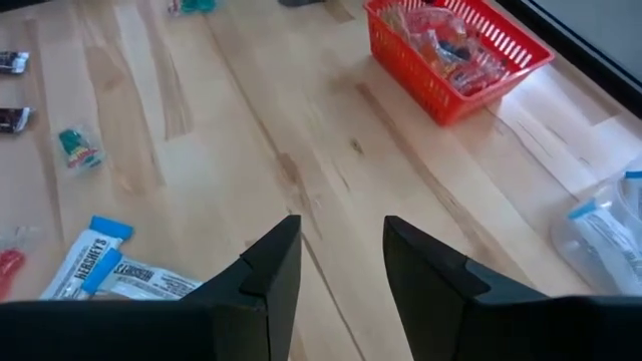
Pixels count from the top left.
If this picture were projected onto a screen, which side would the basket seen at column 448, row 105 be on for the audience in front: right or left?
right
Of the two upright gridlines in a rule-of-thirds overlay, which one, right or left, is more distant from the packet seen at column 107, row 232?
right
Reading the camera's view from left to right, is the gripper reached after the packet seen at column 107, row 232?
yes
